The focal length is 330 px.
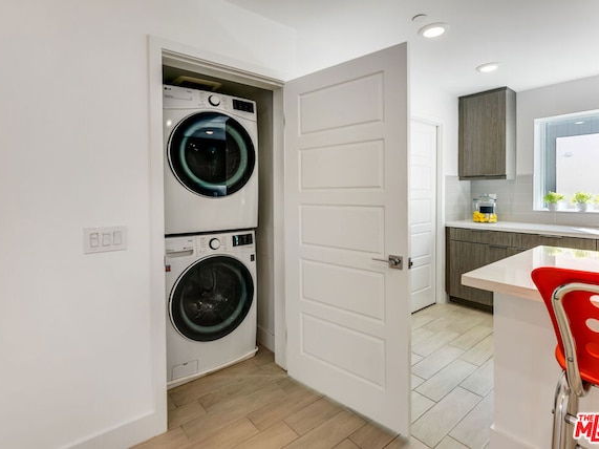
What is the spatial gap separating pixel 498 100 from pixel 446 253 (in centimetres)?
176

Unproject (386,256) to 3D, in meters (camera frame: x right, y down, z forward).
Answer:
(0.46, 0.17, 1.79)

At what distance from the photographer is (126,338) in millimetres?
1686

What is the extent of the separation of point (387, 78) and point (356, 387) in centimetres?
171

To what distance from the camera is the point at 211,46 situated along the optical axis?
191cm

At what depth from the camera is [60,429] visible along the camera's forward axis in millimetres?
1506

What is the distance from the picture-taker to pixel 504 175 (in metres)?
3.72

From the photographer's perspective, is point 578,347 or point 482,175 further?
point 482,175

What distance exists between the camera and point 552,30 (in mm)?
2429

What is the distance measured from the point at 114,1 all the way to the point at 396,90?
4.73 feet

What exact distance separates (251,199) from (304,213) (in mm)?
521

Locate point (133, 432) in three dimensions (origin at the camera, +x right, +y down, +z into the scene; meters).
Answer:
(-0.85, 1.07, 1.69)

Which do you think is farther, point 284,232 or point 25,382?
point 284,232

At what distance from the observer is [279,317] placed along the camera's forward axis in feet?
8.23

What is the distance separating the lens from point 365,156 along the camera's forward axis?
6.08ft

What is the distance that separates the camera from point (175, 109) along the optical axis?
2080 mm

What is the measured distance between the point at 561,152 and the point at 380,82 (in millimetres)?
3136

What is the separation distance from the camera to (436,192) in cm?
386

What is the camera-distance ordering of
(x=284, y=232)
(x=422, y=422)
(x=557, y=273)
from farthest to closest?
(x=284, y=232) → (x=422, y=422) → (x=557, y=273)

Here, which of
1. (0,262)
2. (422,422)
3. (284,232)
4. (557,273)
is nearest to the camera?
(557,273)

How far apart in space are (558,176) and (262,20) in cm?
357

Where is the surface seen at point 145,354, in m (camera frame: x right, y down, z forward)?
(-0.82, 0.69, 1.75)

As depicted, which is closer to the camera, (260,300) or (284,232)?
(284,232)
